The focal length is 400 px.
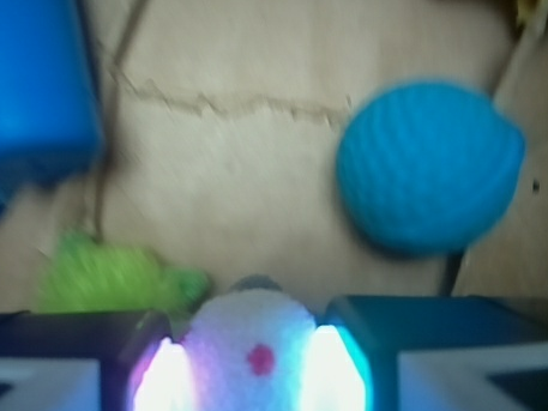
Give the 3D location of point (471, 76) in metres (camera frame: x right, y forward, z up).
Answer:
(0.059, 0.119, 0.038)

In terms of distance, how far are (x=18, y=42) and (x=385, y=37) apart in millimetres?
99

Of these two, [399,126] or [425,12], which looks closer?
[399,126]

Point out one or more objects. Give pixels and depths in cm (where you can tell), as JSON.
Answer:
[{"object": "gray animal", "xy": [250, 375]}, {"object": "blue knitted ball", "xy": [429, 167], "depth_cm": 8.2}]

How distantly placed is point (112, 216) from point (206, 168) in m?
0.03

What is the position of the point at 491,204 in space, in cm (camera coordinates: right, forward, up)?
(4.4, 8.3, 0.0)

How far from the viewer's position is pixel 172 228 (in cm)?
11.5

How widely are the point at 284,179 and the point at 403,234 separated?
4.0 cm

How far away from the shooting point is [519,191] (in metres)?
0.12

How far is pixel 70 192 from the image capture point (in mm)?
102

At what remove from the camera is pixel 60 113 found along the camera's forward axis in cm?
8.3

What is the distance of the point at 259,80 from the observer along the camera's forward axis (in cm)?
11.6

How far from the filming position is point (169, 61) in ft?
0.37

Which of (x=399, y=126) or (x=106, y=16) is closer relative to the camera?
(x=399, y=126)

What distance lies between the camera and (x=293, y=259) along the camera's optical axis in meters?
0.12

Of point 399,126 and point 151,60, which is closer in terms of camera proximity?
point 399,126

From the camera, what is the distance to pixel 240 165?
4.57 inches

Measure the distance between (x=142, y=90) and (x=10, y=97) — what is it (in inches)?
1.60
